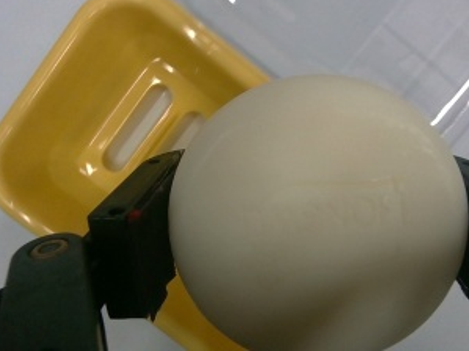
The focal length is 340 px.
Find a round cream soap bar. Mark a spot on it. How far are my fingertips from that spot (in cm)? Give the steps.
Where the fingertips would meet: pixel (303, 185), depth ≈ 11.4 cm
Round cream soap bar: pixel (319, 213), depth ≈ 6.7 cm
Forward = object depth - fingertip depth = 6.7 - 11.4 = -4.7 cm
Right of the fingertips ≈ -0.1 cm
Down from the fingertips ≈ 0.2 cm
Distance = √(forward² + right² + down²) = √((-4.7)² + (-0.1)² + 0.2²) = 4.7 cm
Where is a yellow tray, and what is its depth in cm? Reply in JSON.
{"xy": [137, 65], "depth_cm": 13.3}
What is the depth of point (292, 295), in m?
0.069
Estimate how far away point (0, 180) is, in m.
0.116
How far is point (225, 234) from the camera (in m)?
0.070
